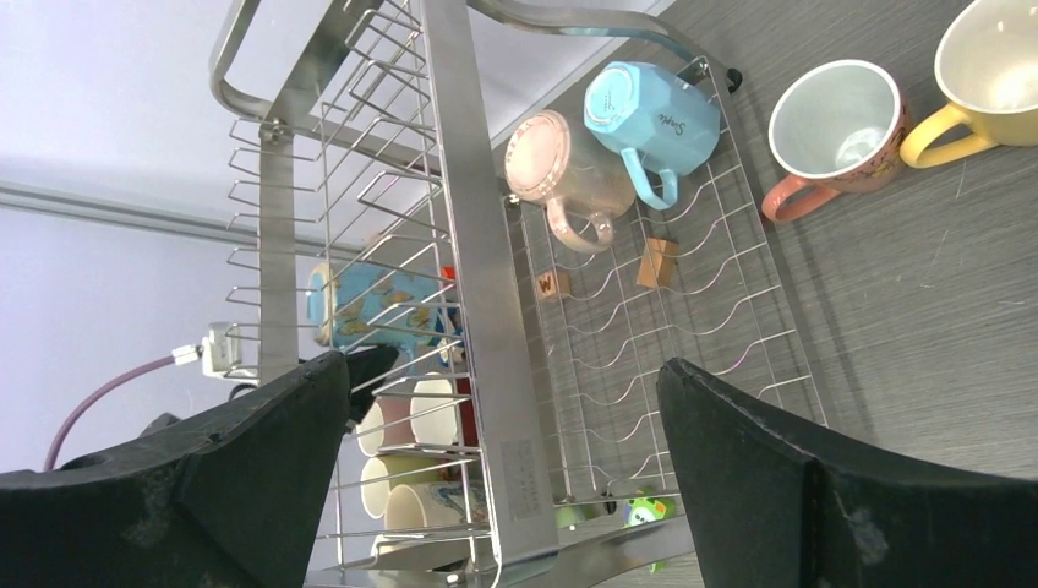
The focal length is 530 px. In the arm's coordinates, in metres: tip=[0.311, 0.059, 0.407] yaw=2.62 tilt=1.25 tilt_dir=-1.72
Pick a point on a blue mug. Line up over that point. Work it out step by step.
Blue mug: pixel (650, 116)
Where the gripper would land: (881, 396)
Error right in the picture ~ -0.097 m
Error up in the picture ~ 0.222 m
Picture right, in the arm's axes = (cos(yaw), sin(yaw)) = (cos(2.62), sin(2.62)) = (-0.867, 0.498)
Picture up, in the arm's axes = (-sin(yaw), cos(yaw)) = (-0.498, -0.867)
Move = error right * picture right + error up * picture up = -0.097 * (-0.867, 0.498) + 0.222 * (-0.498, -0.867) = (-0.026, -0.241) m
Goal = tip + move = (0.311, 0.059) + (-0.026, -0.241) = (0.285, -0.182) m
Distance to move = sqrt((-0.026)**2 + (-0.241)**2) = 0.242 m
Lined up already (within 0.02 m)? 0.242 >= 0.02, so no
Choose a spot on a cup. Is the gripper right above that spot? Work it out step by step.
Cup: pixel (837, 128)
Where the gripper would land: (881, 396)
Error right in the picture ~ 0.009 m, ignoring height (the point only appears left of the landing spot because of the viewpoint)
Error up in the picture ~ 0.208 m
Picture right, in the arm's axes = (cos(yaw), sin(yaw)) = (cos(2.62), sin(2.62)) = (-0.867, 0.498)
Picture up, in the arm's axes = (-sin(yaw), cos(yaw)) = (-0.498, -0.867)
Move = error right * picture right + error up * picture up = 0.009 * (-0.867, 0.498) + 0.208 * (-0.498, -0.867) = (-0.111, -0.176) m
Goal = tip + move = (0.311, 0.059) + (-0.111, -0.176) = (0.200, -0.117) m
Distance to move = sqrt((-0.111)**2 + (-0.176)**2) = 0.208 m
Lined up (within 0.02 m)? 0.208 >= 0.02, so no
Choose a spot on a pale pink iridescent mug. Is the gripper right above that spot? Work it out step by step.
Pale pink iridescent mug: pixel (563, 172)
Where the gripper would land: (881, 396)
Error right in the picture ~ -0.179 m
Error up in the picture ~ 0.198 m
Picture right, in the arm's axes = (cos(yaw), sin(yaw)) = (cos(2.62), sin(2.62)) = (-0.867, 0.498)
Picture up, in the arm's axes = (-sin(yaw), cos(yaw)) = (-0.498, -0.867)
Move = error right * picture right + error up * picture up = -0.179 * (-0.867, 0.498) + 0.198 * (-0.498, -0.867) = (0.057, -0.261) m
Goal = tip + move = (0.311, 0.059) + (0.057, -0.261) = (0.368, -0.202) m
Distance to move = sqrt(0.057**2 + (-0.261)**2) = 0.267 m
Lined up (within 0.02 m)? 0.267 >= 0.02, so no
